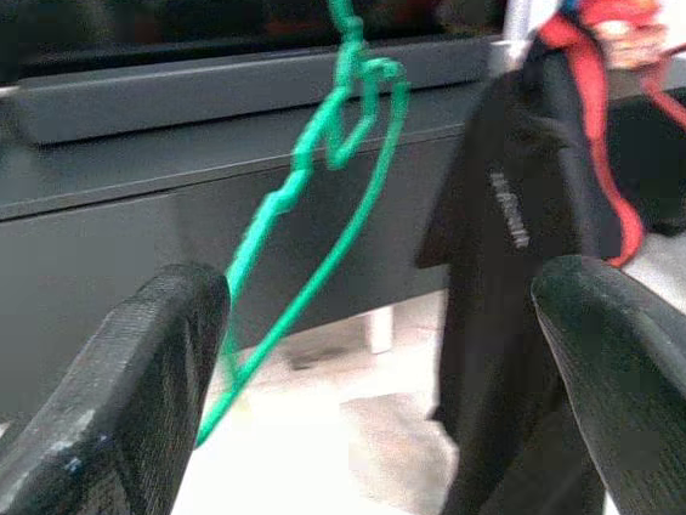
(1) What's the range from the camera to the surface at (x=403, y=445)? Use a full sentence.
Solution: In this image, the depth of the surface at (x=403, y=445) is roughly 93.4 centimeters.
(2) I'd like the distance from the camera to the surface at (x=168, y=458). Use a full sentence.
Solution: The range from the camera to the surface at (x=168, y=458) is 7.0 centimeters.
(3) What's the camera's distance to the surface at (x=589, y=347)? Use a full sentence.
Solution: Along the camera's viewing axis, the surface at (x=589, y=347) is 8.1 centimeters out.
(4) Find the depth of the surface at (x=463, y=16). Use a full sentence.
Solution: Along the camera's viewing axis, the surface at (x=463, y=16) is 92.8 centimeters out.
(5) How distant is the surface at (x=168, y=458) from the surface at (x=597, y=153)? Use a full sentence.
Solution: The distance from the surface at (x=597, y=153) to the surface at (x=168, y=458) is 32.2 centimeters.
